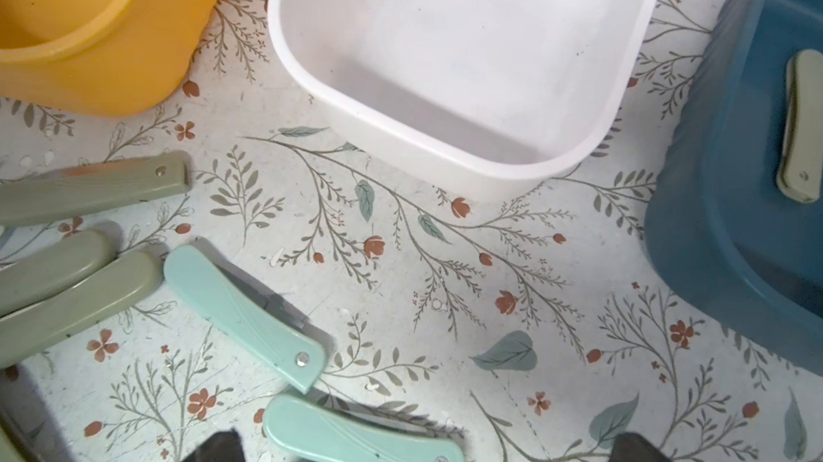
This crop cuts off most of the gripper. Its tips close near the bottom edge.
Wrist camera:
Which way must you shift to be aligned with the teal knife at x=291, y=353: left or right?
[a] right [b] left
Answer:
[b] left
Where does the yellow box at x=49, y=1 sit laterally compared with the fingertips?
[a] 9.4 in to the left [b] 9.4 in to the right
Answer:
[a] 9.4 in to the left
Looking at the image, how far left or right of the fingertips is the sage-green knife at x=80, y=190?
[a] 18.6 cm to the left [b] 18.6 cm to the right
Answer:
[a] 18.6 cm to the left
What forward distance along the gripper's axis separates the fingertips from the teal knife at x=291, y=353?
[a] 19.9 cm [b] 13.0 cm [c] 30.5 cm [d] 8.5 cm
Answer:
[d] 8.5 cm
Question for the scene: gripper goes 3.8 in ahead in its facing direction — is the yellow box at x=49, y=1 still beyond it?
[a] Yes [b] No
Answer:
[a] Yes
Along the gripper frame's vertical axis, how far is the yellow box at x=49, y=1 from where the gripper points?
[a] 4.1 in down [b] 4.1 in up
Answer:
[b] 4.1 in up
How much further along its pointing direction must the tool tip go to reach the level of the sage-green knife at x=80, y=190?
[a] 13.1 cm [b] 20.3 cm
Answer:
[a] 13.1 cm
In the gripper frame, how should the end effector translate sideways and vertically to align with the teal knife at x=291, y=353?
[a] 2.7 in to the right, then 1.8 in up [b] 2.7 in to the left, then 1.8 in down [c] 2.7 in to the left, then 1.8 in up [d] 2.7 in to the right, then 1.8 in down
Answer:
[b] 2.7 in to the left, then 1.8 in down
